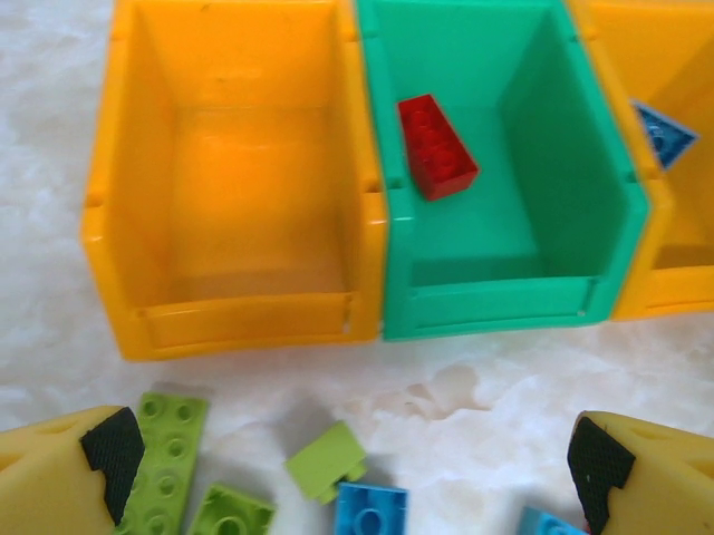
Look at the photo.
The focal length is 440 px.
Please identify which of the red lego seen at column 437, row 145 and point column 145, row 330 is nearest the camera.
Point column 145, row 330.

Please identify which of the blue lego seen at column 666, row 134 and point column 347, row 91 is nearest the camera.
Point column 347, row 91.

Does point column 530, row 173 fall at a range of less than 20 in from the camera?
Yes.

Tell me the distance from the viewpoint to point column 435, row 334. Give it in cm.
21.4 cm.

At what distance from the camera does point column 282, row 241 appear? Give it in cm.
25.7 cm.

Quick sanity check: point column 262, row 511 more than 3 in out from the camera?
Yes.

